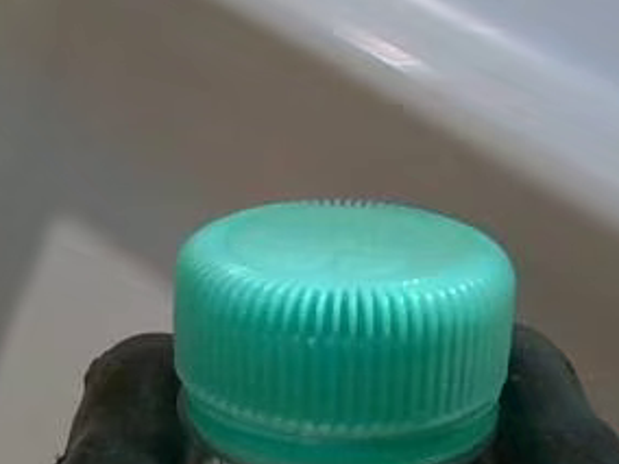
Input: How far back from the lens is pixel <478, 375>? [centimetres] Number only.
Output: 7
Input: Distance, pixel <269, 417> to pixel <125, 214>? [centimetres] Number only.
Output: 21
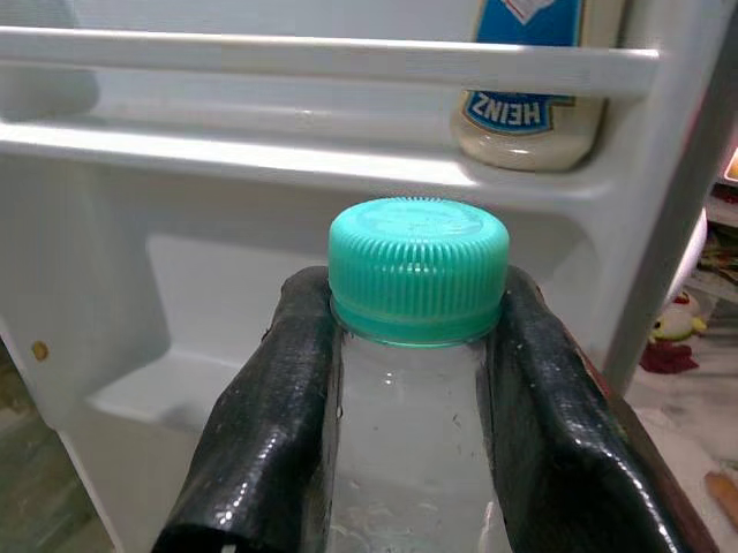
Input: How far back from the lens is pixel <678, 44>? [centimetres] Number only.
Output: 13
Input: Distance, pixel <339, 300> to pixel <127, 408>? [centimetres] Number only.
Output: 34
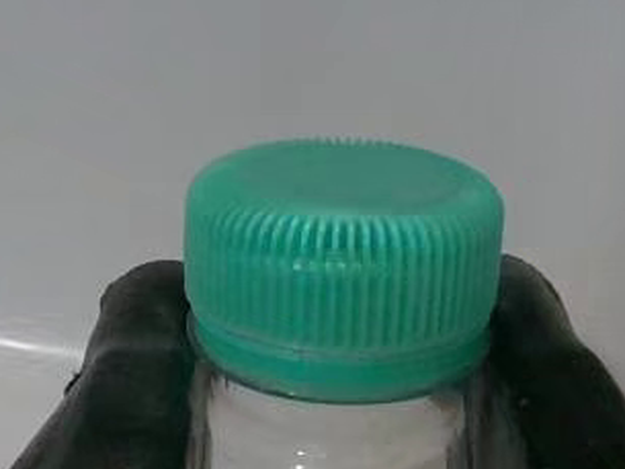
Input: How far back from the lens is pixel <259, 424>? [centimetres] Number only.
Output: 8
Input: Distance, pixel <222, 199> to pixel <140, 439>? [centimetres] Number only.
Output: 2
